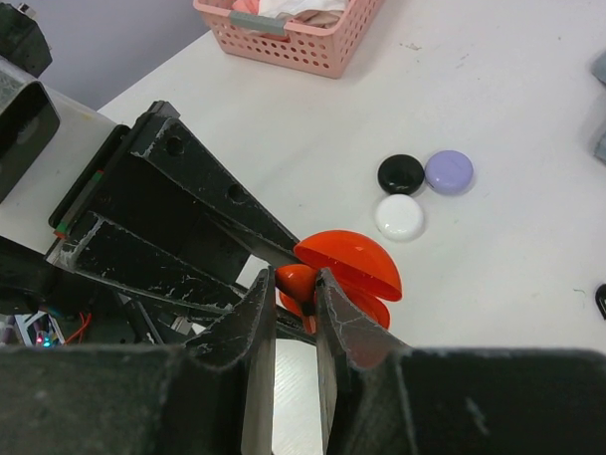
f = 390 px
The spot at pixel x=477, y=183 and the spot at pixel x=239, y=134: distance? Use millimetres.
Approximately 291mm.
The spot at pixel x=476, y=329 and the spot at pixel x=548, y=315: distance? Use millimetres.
Approximately 65mm.
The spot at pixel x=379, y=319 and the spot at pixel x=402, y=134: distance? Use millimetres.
Approximately 341mm.
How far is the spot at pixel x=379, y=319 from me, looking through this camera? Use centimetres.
Approximately 15.9cm.
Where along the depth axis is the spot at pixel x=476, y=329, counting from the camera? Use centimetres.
Approximately 35.2cm.
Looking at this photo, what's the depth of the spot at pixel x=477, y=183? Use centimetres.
Approximately 41.2cm.
